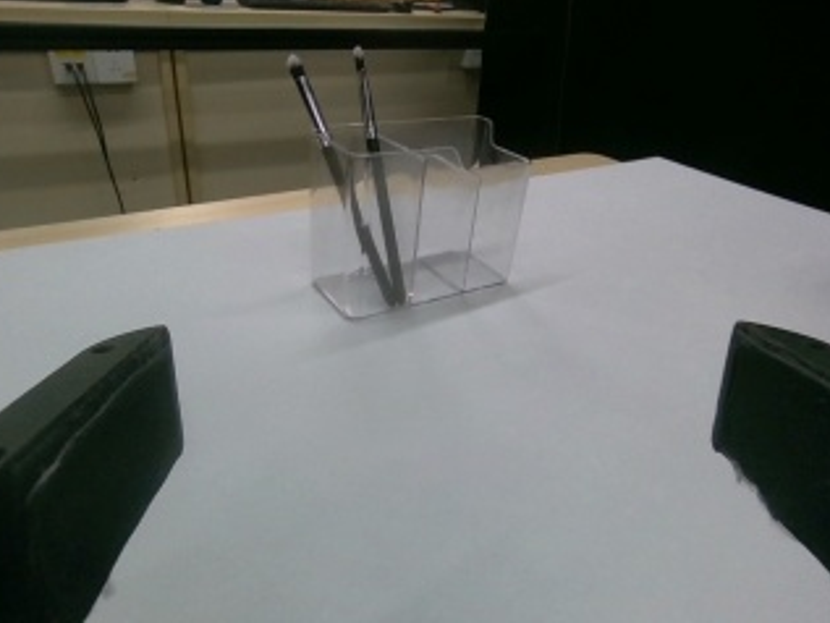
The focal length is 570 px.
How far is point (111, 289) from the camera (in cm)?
35.1
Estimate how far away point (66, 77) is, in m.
1.219
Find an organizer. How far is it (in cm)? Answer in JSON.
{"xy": [420, 202], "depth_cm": 31.9}
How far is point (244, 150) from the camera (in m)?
1.562
